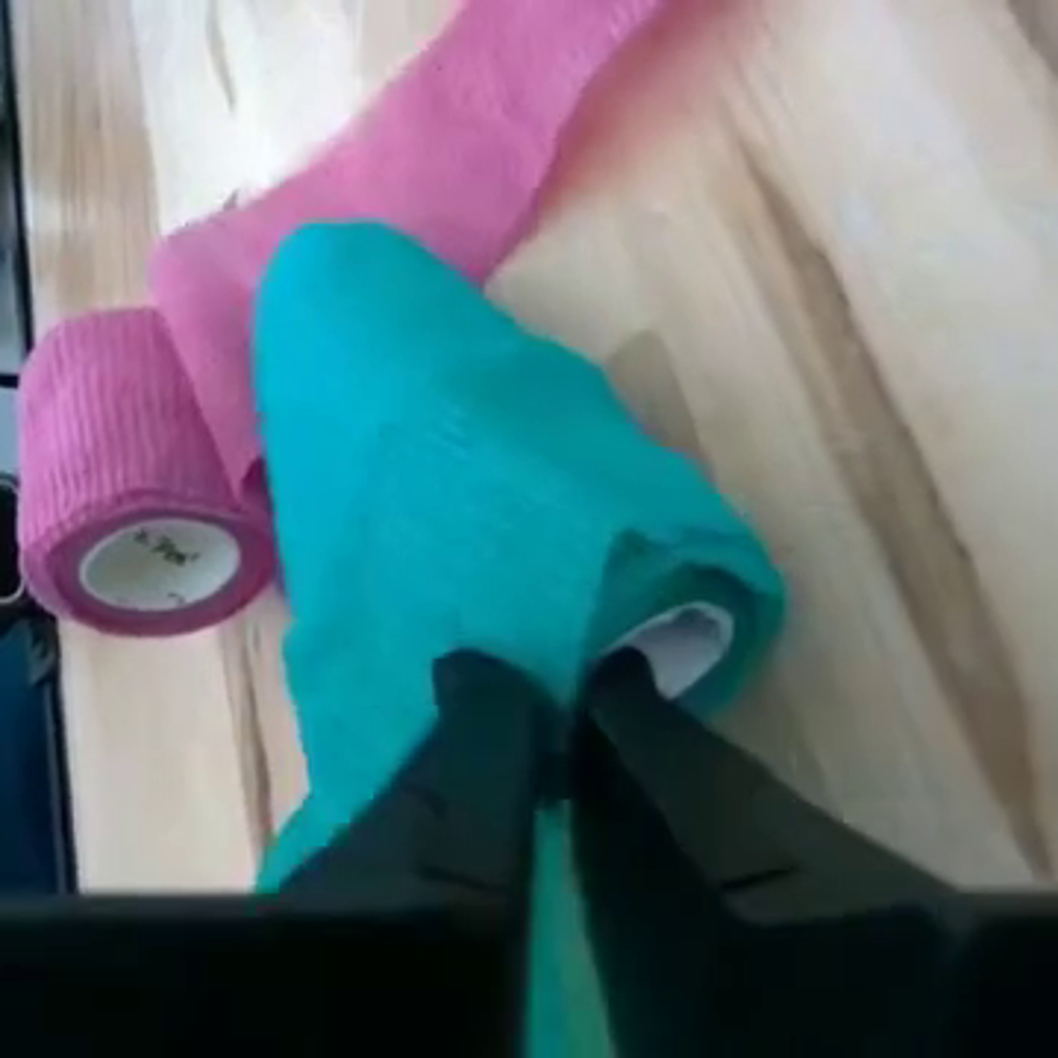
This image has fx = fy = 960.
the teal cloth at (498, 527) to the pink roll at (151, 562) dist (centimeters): 9.4
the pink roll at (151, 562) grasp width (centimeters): 3.6
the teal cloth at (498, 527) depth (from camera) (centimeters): 10.1
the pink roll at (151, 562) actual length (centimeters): 6.1
